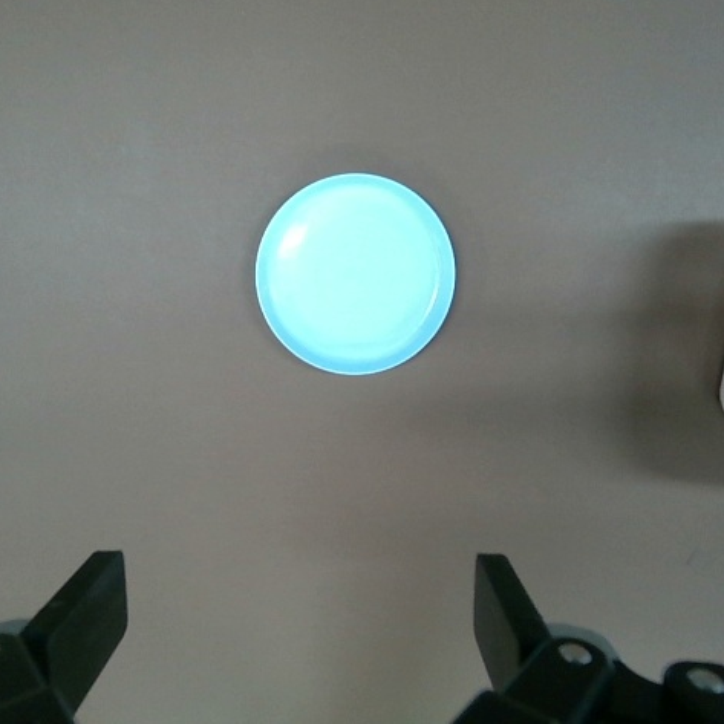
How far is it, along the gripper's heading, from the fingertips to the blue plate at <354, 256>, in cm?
Roughly 41.0 centimeters
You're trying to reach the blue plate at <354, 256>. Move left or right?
Right
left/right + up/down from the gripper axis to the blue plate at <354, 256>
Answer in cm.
Right by 2.6 centimeters / up by 12.8 centimeters
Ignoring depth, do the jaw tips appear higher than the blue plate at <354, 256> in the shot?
No
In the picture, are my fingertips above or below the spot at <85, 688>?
Above
